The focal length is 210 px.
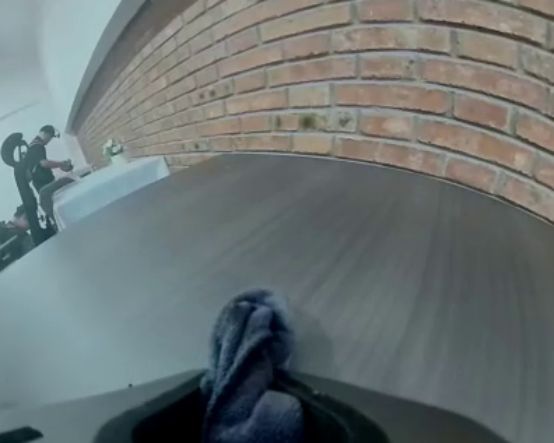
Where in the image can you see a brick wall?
(427,70)

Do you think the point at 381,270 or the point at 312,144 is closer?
the point at 381,270

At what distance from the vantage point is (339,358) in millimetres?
122

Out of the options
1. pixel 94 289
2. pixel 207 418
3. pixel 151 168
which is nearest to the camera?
pixel 207 418

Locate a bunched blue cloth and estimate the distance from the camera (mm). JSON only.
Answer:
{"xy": [252, 391], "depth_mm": 72}

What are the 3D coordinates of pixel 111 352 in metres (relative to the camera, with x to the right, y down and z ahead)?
(-0.138, 0.106, 0.120)

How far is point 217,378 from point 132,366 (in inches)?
3.97

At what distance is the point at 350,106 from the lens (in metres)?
0.462

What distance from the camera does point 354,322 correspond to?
0.483 ft

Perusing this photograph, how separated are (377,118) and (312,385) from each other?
20.07 inches

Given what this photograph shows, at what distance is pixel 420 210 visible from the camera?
295mm

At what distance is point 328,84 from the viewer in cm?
46.6

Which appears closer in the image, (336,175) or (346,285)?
(346,285)

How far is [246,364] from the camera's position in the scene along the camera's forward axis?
7.9 cm

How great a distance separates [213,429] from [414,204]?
1.197ft

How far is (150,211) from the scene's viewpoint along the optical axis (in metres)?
0.371

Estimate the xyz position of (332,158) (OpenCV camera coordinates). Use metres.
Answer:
(0.139, -0.160, 0.541)

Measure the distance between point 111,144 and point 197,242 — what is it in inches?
51.32

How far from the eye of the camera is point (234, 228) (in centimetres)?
27.9
